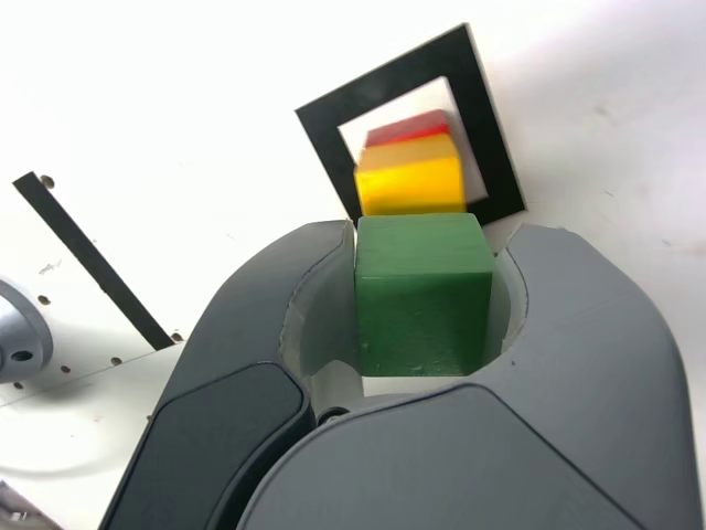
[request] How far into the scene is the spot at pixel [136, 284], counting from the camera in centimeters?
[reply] 30.6 centimeters
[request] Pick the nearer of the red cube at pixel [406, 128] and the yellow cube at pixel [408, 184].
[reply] the yellow cube
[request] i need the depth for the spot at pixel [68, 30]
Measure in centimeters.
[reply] 22.9 centimeters
